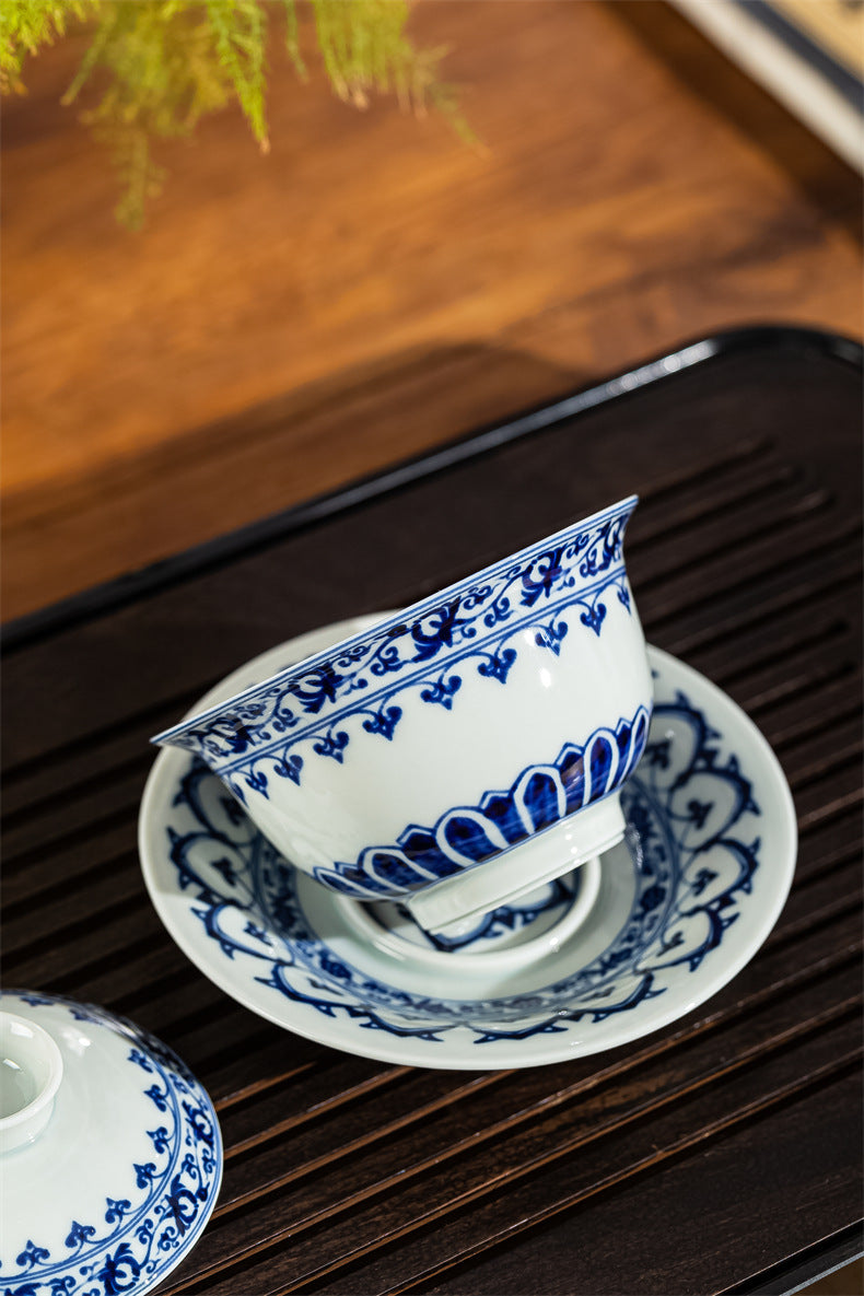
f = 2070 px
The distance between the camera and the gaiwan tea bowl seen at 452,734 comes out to 14.2 inches.
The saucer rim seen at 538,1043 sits 14.3 inches from the camera.
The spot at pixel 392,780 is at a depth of 14.2 inches.
